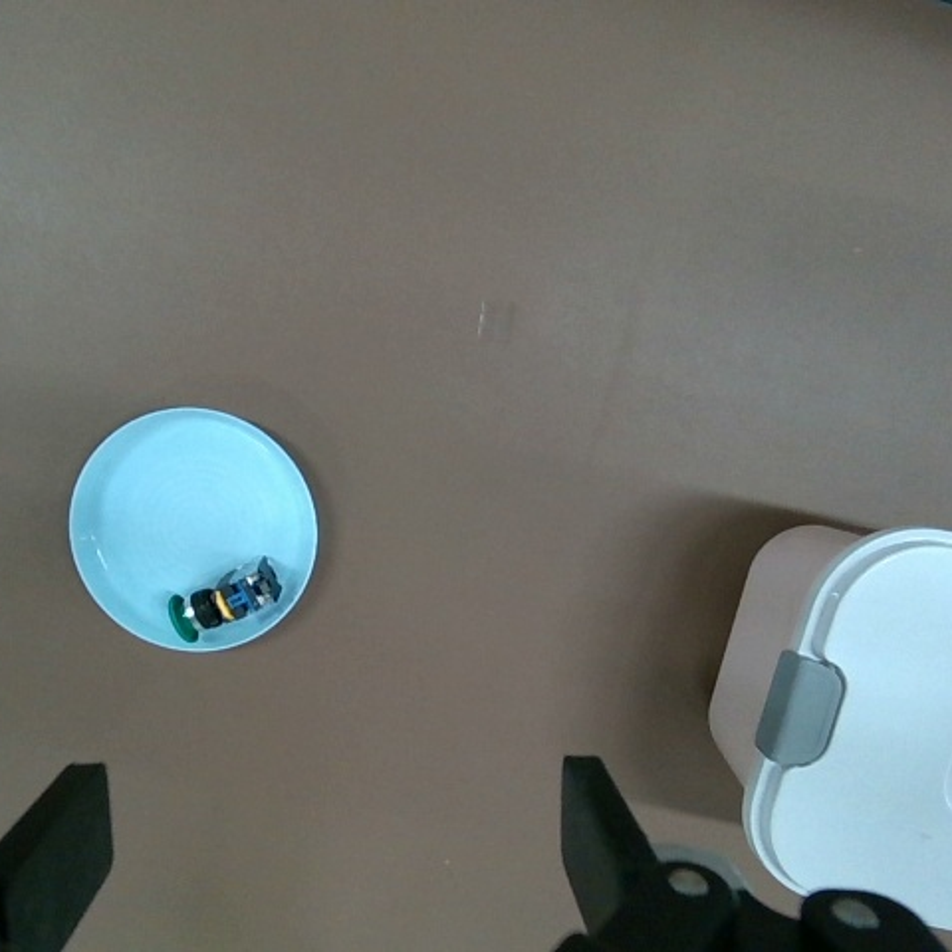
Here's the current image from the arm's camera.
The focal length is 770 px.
Q: How far ahead along the tool axis is the blue plate at pixel (191, 494) from the TCP, in centimetres?
A: 42.3
Q: Work out how much the end effector should move sideways and vertically to point at the blue plate at pixel (191, 494). Measure in centimetres. Use signs: + is right and down.
A: (-14.1, -1.8)
